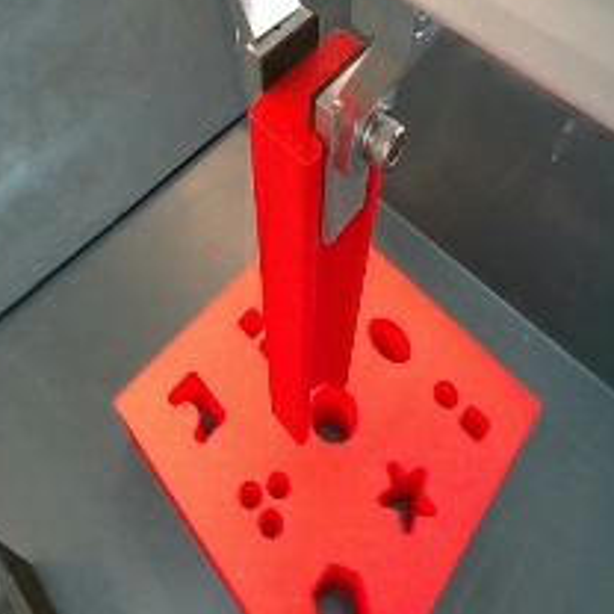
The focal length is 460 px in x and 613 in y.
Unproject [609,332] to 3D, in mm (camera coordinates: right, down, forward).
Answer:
(258, 16, 405)

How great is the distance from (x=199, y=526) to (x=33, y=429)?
0.176m

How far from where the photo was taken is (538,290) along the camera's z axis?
43.3cm

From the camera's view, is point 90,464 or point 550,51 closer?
point 550,51

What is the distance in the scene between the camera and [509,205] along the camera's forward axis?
423 mm

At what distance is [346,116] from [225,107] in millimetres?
464

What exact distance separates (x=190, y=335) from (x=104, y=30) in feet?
0.916

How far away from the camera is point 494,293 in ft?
1.511

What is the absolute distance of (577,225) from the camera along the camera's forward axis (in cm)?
39.3

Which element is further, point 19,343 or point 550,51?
point 19,343

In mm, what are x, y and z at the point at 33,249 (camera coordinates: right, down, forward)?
(-264, -42, 428)

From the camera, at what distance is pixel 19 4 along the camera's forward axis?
0.418 meters

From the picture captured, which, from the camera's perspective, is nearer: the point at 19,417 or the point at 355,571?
the point at 355,571

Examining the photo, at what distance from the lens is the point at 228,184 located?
509 millimetres

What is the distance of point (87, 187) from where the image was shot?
454 millimetres

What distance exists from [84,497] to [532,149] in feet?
1.398

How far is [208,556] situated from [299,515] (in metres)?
0.068

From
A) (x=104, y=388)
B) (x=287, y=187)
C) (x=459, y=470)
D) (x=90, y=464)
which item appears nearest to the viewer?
(x=287, y=187)

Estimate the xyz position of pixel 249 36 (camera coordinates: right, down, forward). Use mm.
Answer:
(-15, -54, 120)

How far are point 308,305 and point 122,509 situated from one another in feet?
0.880

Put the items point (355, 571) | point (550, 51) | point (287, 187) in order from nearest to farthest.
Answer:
1. point (550, 51)
2. point (287, 187)
3. point (355, 571)

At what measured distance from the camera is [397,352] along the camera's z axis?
39.1 cm

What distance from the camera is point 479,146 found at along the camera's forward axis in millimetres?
423
